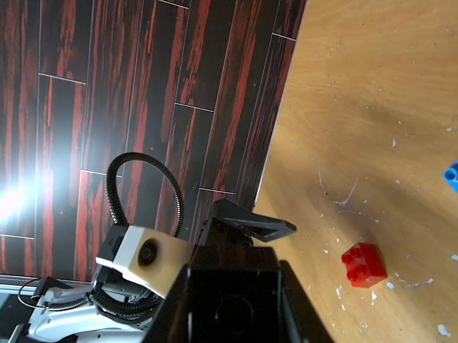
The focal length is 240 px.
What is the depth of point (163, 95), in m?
0.66
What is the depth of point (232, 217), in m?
0.23
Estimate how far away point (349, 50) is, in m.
0.35
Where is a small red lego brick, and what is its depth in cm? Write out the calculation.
Pixel: (367, 273)
Endpoints: (347, 271), (380, 259)
Span in the image = √((380 − 347)² + (271 − 259)²) = 35 px
Actual span ≈ 3.5 cm
Depth = focal length × actual span / span in the image = 240 × 3.5 / 35 = 24.0 cm
